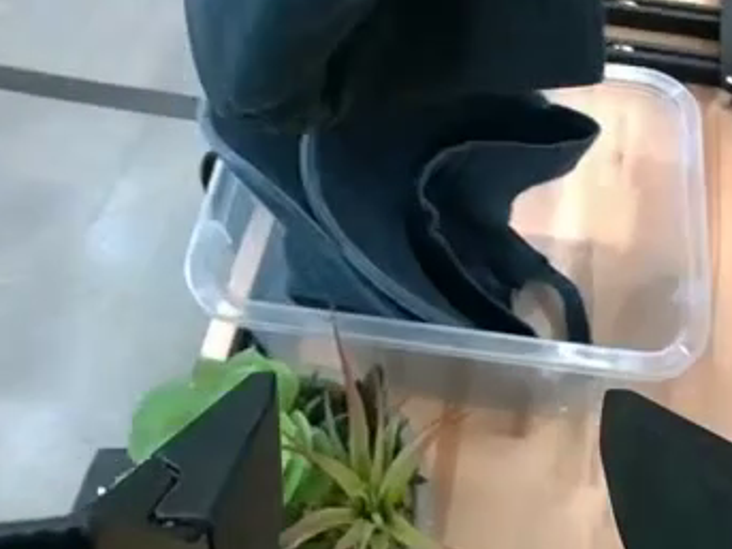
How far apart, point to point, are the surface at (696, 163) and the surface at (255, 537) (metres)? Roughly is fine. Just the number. 0.3
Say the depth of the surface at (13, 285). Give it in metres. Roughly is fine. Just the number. 1.4
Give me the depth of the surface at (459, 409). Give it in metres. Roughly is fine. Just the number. 0.5
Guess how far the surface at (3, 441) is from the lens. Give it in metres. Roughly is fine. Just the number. 1.3
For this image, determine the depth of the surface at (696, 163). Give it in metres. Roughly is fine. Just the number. 0.4
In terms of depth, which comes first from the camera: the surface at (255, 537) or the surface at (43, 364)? surface at (255, 537)
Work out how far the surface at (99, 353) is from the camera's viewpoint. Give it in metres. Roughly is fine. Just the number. 1.4
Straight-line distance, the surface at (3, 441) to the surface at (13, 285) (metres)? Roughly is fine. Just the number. 0.3
